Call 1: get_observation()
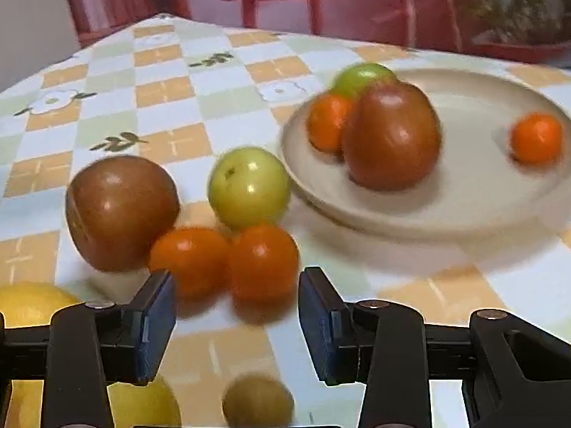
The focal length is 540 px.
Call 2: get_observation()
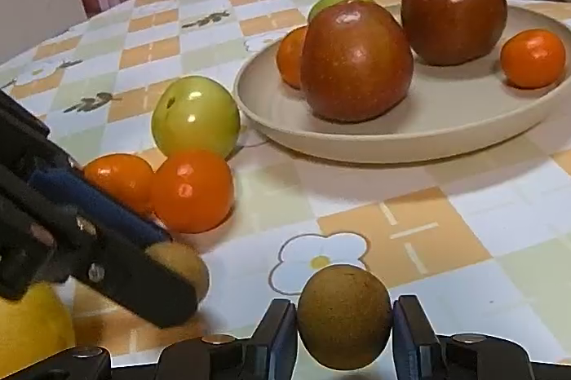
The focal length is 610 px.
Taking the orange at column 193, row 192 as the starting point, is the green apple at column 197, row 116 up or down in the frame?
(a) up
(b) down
a
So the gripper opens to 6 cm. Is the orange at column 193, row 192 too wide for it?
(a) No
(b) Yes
a
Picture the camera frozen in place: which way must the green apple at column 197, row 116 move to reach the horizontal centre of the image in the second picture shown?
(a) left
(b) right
b
